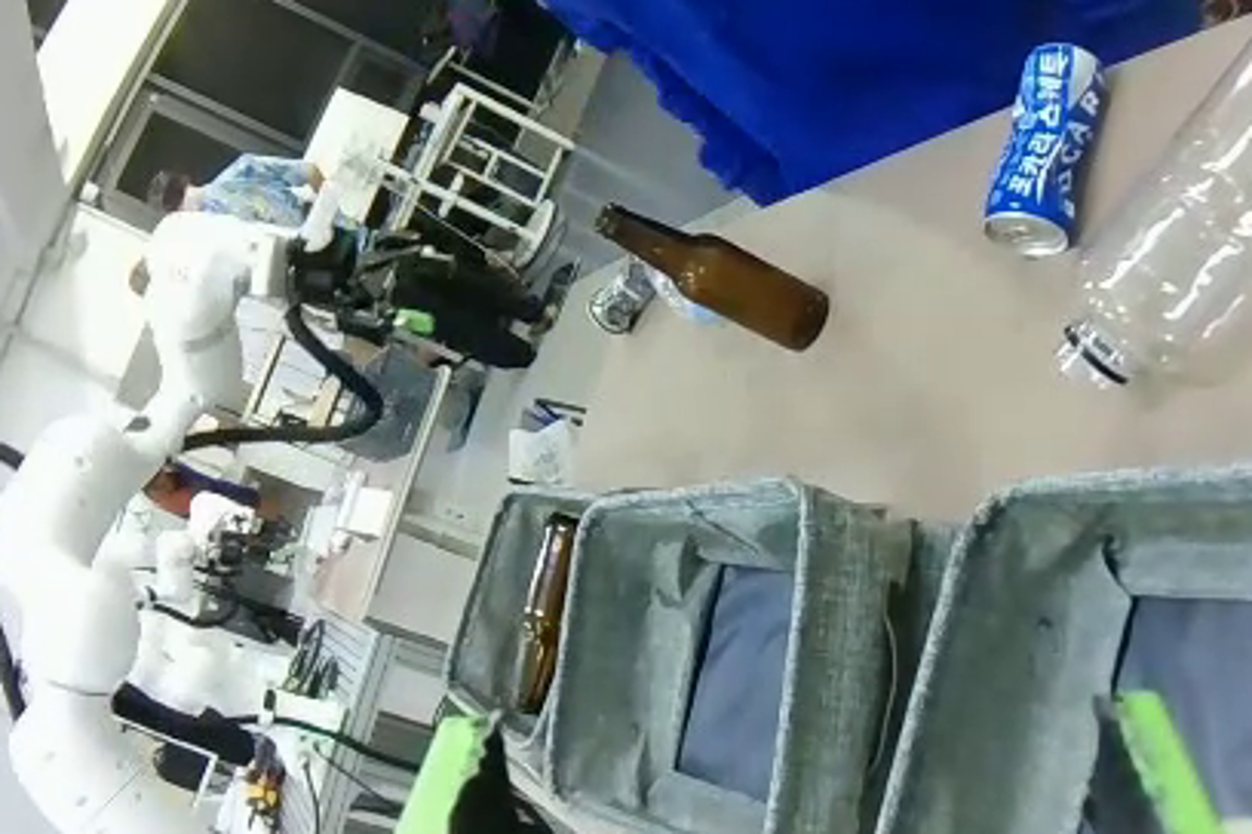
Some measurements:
> Given the grey fabric basket located at 652,550 and the blue can, return the one farther from the camera.
The grey fabric basket
> Check whether the width of the blue can is under 3 cm. Write 1 for yes and 0 for no.
0
> What is the direct line distance between the blue can located at 1063,90 and the grey fabric basket located at 652,550 (cm)?
44.2 cm
